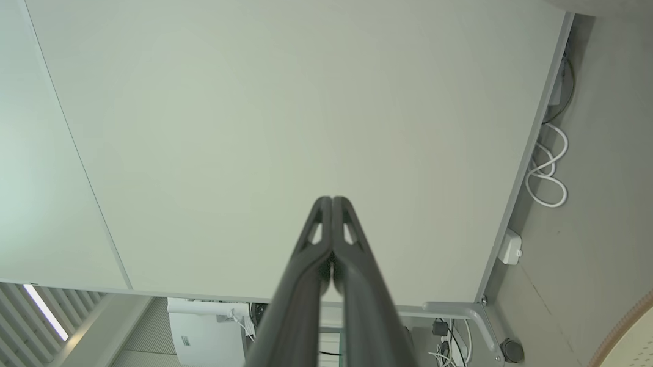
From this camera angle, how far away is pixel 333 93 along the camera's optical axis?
678mm

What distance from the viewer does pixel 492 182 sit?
0.754 m

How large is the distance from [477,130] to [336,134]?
0.333 metres

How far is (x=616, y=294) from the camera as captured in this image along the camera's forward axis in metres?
0.519

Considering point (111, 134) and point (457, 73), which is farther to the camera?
point (111, 134)

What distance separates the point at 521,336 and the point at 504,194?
0.423m

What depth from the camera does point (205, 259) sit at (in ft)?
3.068

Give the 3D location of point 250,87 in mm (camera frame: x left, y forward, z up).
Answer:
(171, 683, 217)

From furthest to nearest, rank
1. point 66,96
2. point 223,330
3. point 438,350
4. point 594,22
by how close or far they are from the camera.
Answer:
1. point 438,350
2. point 223,330
3. point 66,96
4. point 594,22

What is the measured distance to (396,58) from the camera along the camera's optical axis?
0.635m

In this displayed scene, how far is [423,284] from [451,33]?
0.716 m

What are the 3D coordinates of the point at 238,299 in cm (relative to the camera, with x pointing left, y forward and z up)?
(30.1, 101.6, -39.7)

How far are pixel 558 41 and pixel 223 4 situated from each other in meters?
0.693

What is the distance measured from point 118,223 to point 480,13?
107.6 centimetres

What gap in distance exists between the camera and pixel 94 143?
767mm

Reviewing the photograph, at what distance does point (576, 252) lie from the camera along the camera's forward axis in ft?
2.060

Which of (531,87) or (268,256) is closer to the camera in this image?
(531,87)

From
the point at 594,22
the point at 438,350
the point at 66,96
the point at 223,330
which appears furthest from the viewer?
the point at 438,350

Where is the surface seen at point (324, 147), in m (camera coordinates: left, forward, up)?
(0.007, 0.738, 0.088)

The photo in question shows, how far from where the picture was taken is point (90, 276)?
997 mm

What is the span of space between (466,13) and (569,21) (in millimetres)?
214

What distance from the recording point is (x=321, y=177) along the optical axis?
0.778 meters

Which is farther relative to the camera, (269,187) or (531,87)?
(269,187)
